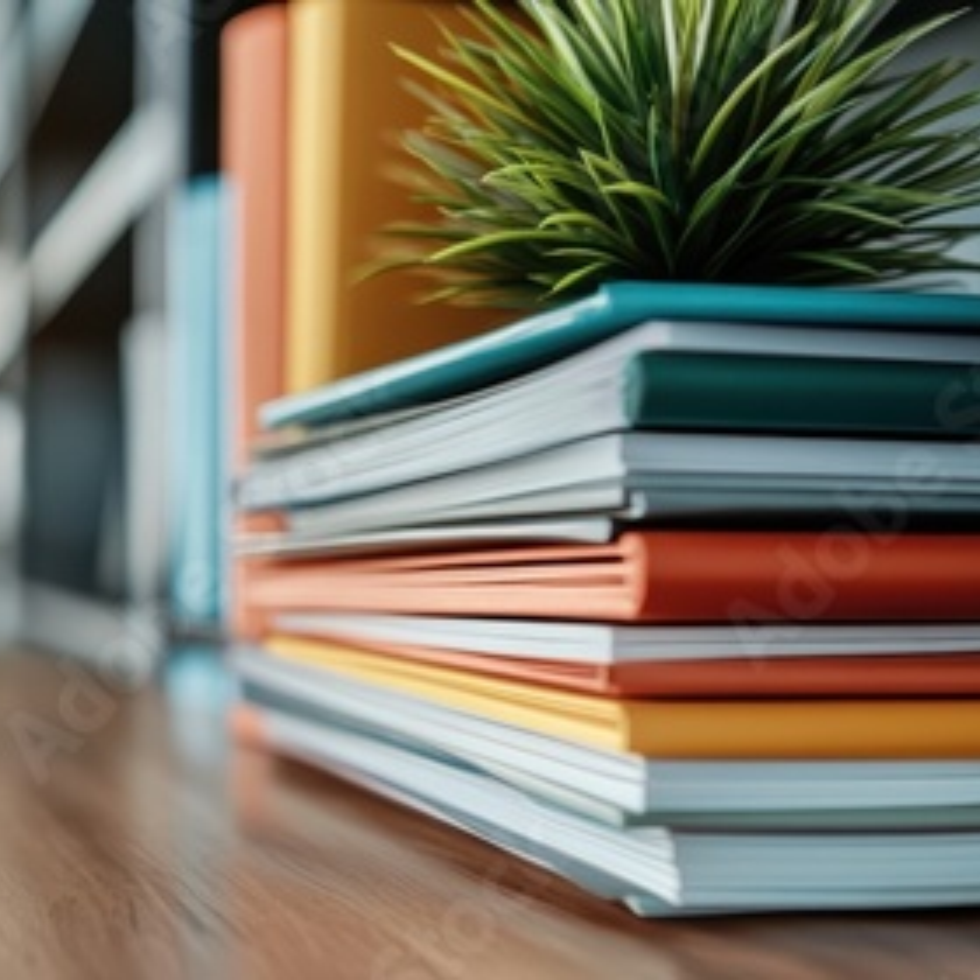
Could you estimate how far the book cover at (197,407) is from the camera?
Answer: 118.5 centimeters.
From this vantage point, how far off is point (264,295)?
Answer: 95.3 centimeters.
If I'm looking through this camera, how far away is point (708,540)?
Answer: 67.1 centimeters.
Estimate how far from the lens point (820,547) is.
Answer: 67.4 centimeters.
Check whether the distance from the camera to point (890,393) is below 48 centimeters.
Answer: No.
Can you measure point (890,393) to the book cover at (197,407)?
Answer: 55.2 centimeters.
